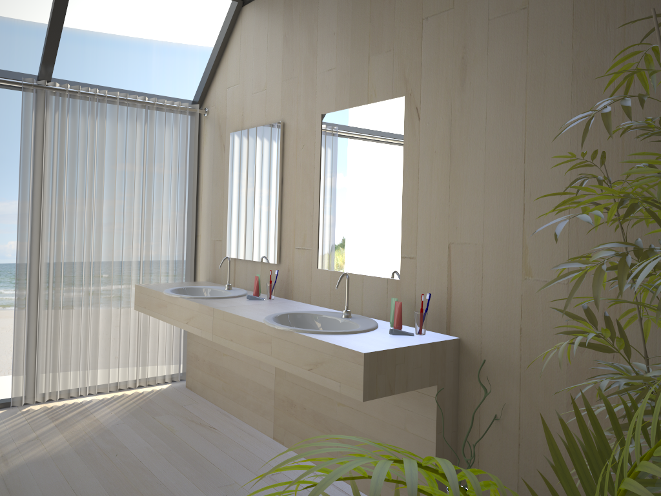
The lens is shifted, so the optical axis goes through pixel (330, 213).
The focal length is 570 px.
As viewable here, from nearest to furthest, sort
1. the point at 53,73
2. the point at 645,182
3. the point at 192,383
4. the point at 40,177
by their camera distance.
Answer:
1. the point at 645,182
2. the point at 40,177
3. the point at 192,383
4. the point at 53,73

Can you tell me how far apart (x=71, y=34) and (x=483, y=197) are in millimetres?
13272

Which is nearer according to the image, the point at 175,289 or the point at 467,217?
the point at 467,217

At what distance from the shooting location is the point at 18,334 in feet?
11.8

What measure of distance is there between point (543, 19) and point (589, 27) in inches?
7.6

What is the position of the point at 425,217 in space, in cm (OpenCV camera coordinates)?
(43, 2, 256)

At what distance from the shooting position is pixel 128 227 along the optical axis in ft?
13.2

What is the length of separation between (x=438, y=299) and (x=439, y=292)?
0.03m

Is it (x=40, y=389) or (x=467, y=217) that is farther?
(x=40, y=389)

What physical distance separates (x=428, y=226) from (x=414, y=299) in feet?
1.12

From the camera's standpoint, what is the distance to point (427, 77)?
2580mm

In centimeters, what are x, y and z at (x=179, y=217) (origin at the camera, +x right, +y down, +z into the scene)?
(-113, 3, 427)

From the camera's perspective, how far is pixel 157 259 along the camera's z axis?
4141mm

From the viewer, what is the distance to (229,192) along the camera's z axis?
3.99 metres

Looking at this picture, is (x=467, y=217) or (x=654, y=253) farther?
(x=467, y=217)

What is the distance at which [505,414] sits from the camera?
2203 mm

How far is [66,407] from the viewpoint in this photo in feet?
12.1

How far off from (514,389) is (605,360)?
1.28ft

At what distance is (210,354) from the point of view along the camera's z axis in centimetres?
390

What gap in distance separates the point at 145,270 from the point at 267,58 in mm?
1741

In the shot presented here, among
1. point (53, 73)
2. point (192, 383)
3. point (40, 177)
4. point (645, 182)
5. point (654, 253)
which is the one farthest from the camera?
point (53, 73)

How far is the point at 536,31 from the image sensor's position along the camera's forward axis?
2.15 meters

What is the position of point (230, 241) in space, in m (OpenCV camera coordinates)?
(-0.70, 0.19, 3.96)
